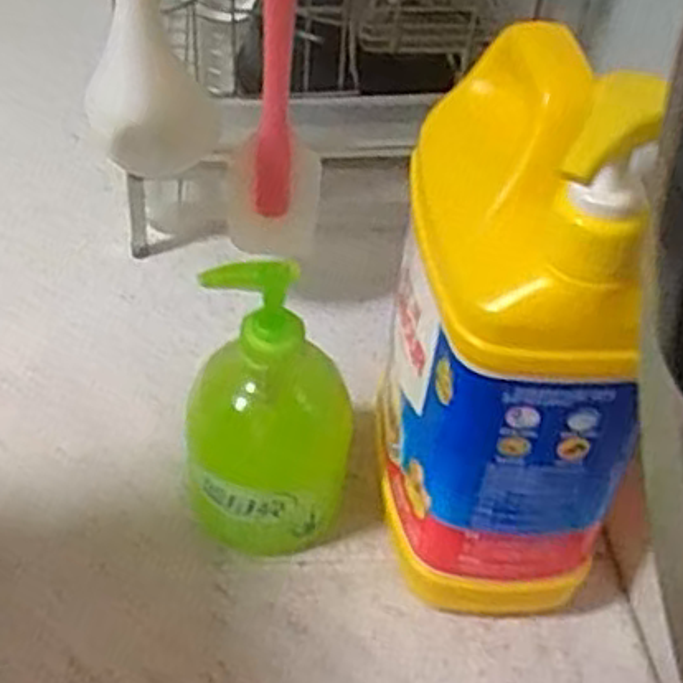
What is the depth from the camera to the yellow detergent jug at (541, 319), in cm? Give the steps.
Opposite edges: (541, 20), (489, 614)
Real size parallel to the image plane ≈ 26.1 cm
Size in pixels = √((541 - 489)² + (614 - 20)²) = 596 px
Focal length ≈ 960 px
Distance from the camera = focal length × real size / size in pixels = 960 × 26.1 / 596 = 42.0 cm
